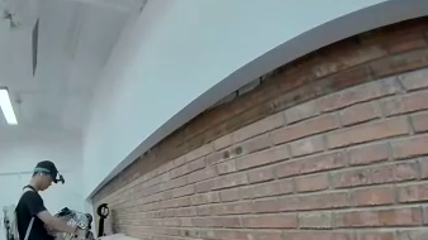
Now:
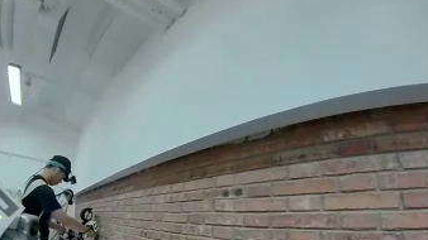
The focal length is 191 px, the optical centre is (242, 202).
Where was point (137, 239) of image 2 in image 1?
[153, 221]
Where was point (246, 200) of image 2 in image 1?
[247, 156]
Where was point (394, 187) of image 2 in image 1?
[400, 112]
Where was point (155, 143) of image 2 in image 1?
[149, 122]
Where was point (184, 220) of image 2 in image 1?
[191, 192]
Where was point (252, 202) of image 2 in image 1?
[254, 157]
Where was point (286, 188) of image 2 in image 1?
[286, 135]
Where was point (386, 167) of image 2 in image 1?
[388, 92]
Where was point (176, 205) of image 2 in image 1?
[181, 179]
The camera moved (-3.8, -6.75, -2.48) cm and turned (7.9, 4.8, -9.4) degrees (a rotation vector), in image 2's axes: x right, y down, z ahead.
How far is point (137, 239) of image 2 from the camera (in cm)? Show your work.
In image 1: (153, 221)
Lens distortion: too large to triangulate
Depth: about 131.0 cm
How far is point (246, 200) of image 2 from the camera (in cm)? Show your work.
In image 1: (247, 156)
Lens distortion: small
Corrected for the turn = (247, 156) rotated by (-7.9, -4.8, 9.4) degrees = (236, 183)
Shift in y = 183 - 200 = -17 px
Pixels from centre = 183 - 202 = -19 px
Depth = (focal length * move down - pixels from centre * move ahead) / shift = (191 * (-6.75) - (-19) * (-2.48)) / (-17) = (-1289.25 - 47.12) / (-17) = -1336.37 / (-17) = 78.6 cm
